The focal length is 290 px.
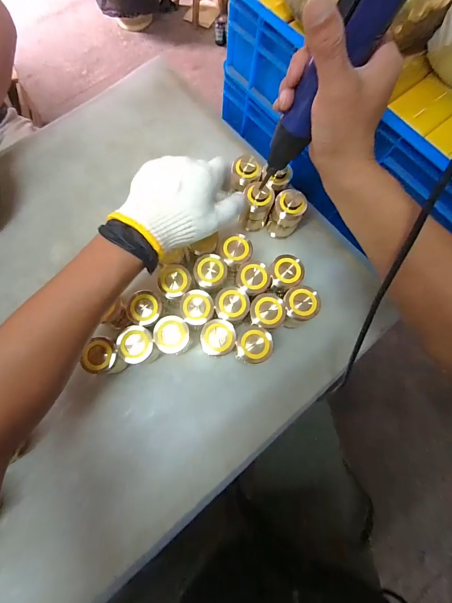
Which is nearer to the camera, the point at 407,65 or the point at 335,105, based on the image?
the point at 335,105

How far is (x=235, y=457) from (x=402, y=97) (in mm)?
463

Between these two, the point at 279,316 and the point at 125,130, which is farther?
the point at 125,130

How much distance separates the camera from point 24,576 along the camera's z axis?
0.342 metres

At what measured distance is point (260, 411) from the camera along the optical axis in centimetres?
39.3

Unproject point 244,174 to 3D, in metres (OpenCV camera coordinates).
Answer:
(0.025, -0.175, 0.383)

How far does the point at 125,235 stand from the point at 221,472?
305 millimetres

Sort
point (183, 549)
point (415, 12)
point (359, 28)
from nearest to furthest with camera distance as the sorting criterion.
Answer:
point (359, 28) → point (415, 12) → point (183, 549)

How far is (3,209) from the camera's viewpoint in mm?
409

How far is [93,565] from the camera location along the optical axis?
348mm

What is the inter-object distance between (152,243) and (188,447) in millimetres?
263

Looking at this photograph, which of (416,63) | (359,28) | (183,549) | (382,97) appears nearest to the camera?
(359,28)

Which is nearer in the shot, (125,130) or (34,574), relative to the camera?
(34,574)

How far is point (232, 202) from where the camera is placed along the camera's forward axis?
1.034 feet

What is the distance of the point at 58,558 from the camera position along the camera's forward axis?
1.136 feet

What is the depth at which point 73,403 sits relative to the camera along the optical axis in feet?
1.222

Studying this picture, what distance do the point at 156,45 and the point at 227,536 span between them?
2.214 meters

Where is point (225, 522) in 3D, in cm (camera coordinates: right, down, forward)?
(-0.4, 35.9, 52.3)

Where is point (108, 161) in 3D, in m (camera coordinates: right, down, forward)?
(-0.187, -0.224, 0.431)

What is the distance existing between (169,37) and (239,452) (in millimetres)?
2170

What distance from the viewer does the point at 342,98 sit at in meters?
0.201

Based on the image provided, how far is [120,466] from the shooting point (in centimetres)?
36.8

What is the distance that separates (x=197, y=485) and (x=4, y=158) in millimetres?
559
